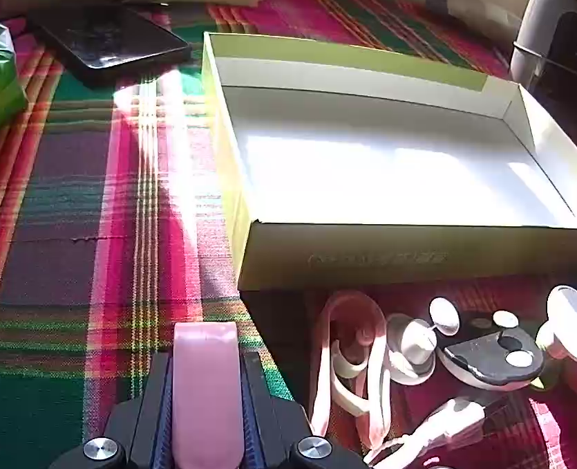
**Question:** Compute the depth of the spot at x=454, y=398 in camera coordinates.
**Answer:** Approximately 13.0 cm.

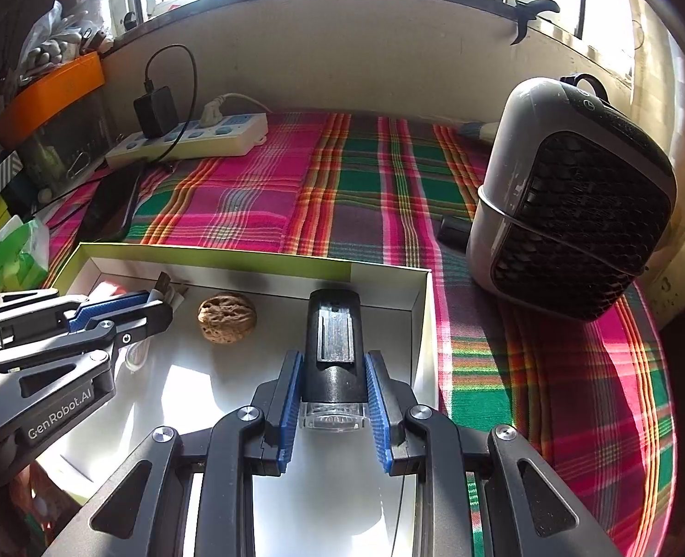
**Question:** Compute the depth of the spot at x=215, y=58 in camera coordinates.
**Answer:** Approximately 30.0 cm.

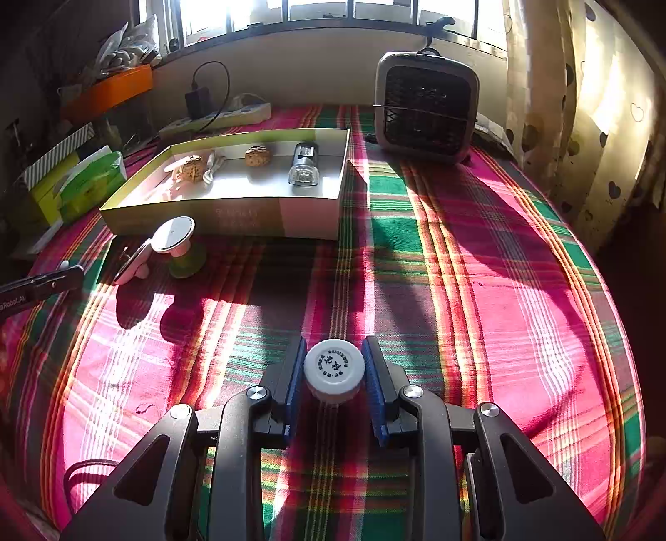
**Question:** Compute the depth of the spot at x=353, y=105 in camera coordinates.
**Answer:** Approximately 46.8 cm.

